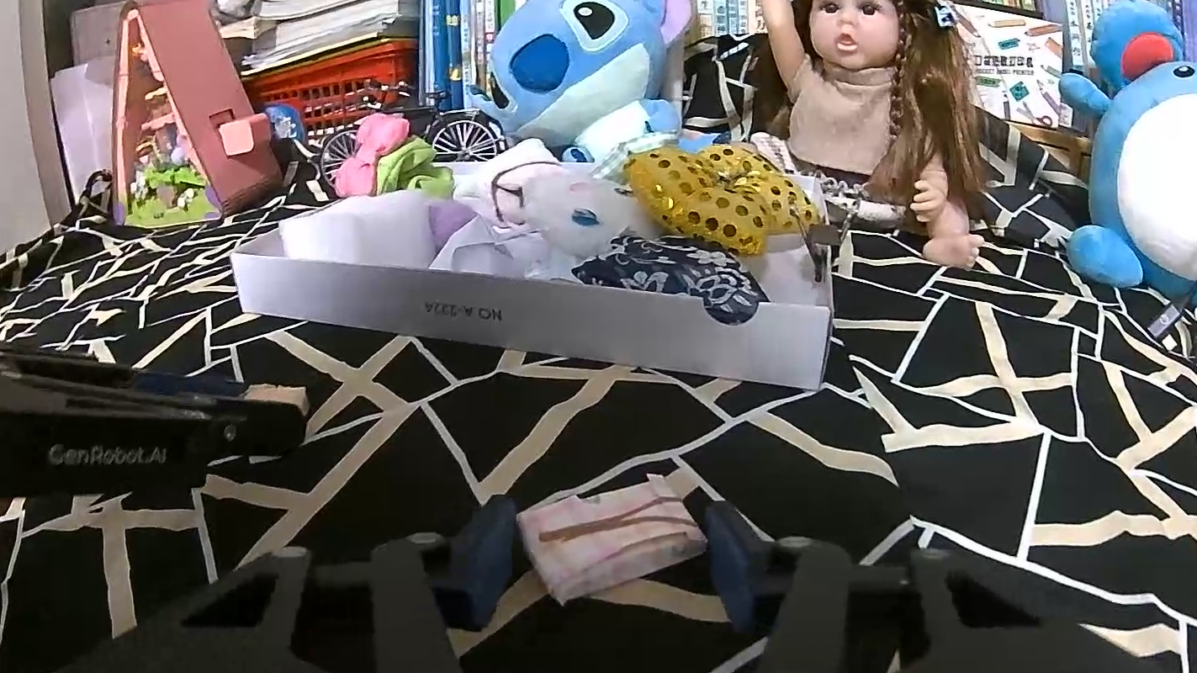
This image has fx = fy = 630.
To end up at the pink striped cloth at 586,544, does the blue Stitch plush at 577,62 have to move farther from the camera or closer to it?
closer

Which way, closer to the camera or farther from it, must the pink striped cloth at 586,544 be carried to arrive at the long-haired doll at 867,77?
farther

For the pink striped cloth at 586,544 to reach the blue Stitch plush at 577,62, which vertical direction in the image does it need to move?
up

The long-haired doll at 867,77 stays where it is. Does the pink striped cloth at 586,544 need to be moved left or right to reach it?
right

